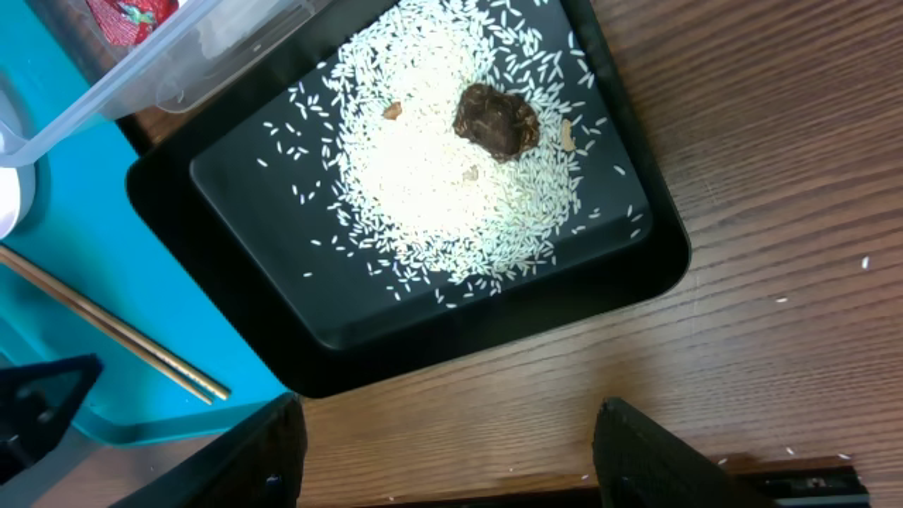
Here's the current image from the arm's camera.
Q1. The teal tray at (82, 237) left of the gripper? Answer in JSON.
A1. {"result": true}

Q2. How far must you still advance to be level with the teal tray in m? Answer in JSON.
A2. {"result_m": 0.25}

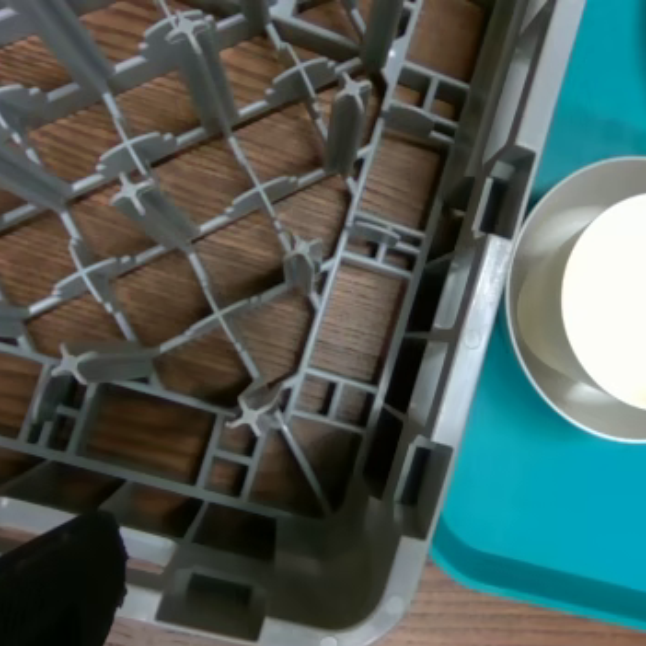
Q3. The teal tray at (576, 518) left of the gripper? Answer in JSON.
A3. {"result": false}

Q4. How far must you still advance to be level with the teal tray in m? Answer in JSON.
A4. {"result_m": 0.15}

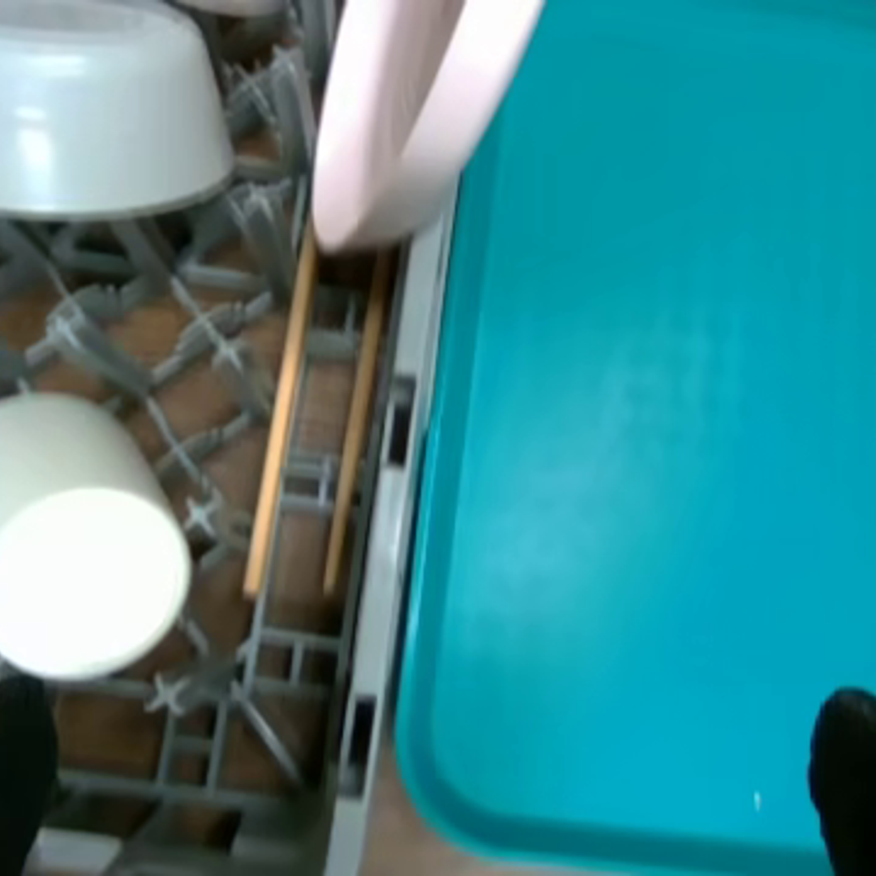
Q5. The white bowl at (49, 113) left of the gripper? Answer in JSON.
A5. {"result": true}

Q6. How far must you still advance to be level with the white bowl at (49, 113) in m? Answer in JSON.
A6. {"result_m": 0.18}

